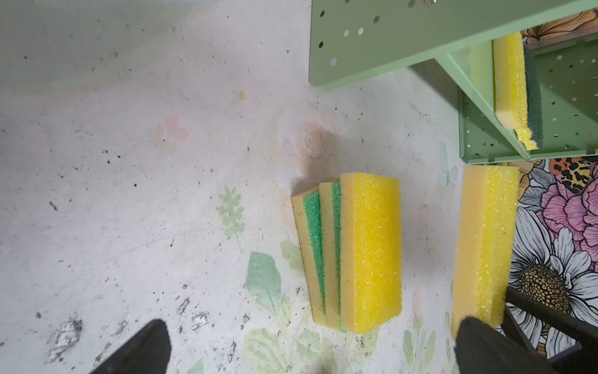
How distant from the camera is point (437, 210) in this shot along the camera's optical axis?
525mm

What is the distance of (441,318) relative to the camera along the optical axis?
1.705 ft

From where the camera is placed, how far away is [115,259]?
0.559 feet

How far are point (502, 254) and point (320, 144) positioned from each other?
0.17 meters

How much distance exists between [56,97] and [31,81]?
0.01 m

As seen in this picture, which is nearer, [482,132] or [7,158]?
[7,158]

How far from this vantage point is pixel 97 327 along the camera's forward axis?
0.17 meters

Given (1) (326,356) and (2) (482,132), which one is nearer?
(1) (326,356)

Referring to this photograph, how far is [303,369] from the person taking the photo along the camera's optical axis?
27.2cm

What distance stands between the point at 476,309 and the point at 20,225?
254 mm

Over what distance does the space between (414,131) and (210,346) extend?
0.40 metres

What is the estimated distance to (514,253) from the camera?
26.81 inches

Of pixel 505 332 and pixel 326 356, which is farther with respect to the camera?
pixel 326 356

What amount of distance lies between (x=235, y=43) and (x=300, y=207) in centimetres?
13.5

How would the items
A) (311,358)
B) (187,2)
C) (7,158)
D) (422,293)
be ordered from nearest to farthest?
(7,158)
(187,2)
(311,358)
(422,293)

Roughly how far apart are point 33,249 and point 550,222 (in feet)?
2.80

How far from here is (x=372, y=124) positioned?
1.212 ft

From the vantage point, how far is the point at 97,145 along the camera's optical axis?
16.5 centimetres

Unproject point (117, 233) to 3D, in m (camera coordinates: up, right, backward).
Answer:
(-0.024, -0.100, -0.171)

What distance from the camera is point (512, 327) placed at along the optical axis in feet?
0.75

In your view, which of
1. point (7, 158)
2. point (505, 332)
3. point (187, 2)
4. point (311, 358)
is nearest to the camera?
point (7, 158)

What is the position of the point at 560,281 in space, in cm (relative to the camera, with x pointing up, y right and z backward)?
(-19.1, 57.0, -62.3)

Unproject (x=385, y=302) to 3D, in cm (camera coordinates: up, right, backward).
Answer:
(-9.0, 7.4, -25.1)
